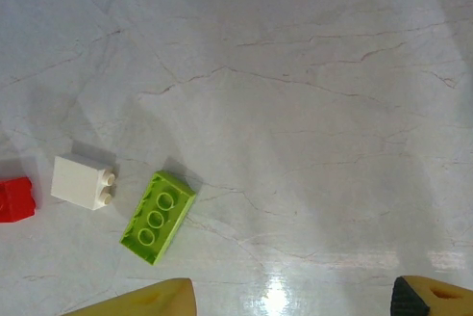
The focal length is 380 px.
> Someone behind the camera is looking at the red lego at (6, 199). Which way should they turn their head to see the green lego at (157, 217), left or right?
right
> Of the red lego at (6, 199) or the green lego at (157, 217), which one would someone be wrong to call the one on the left in this photo?
the green lego
> Scanning this image right to left, as in Arabic, would you reach the white lego at (83, 182) before or after the centre?
after
> With the picture turned half a revolution, where would the white lego at (83, 182) lie relative to the gripper, right or left?
right
